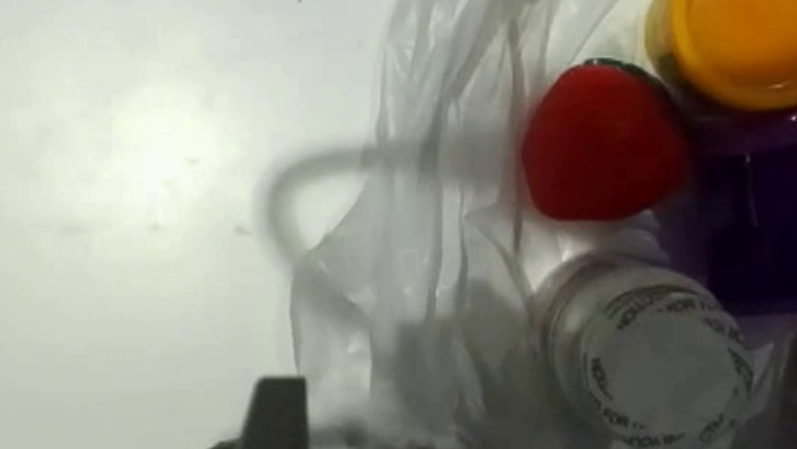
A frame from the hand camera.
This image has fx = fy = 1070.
If the camera pans right, does the white bottle @ (643, 339) leave the frame earlier or later than whatever is at the centre right now?
[A] later [B] earlier
A
To hold on to the purple jar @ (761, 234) for as long as possible while panning, which way should the camera go, left or right?
[A] left [B] right
B
If the purple jar and the red strawberry @ (604, 141) swapped places, which way would the red strawberry @ (604, 141) have to move across the image, left or right?
[A] left [B] right
B
Splitting the image down the middle and listing items per half, on which half's list, left or right, does the white bottle @ (643, 339) not appear?
[A] left [B] right
A
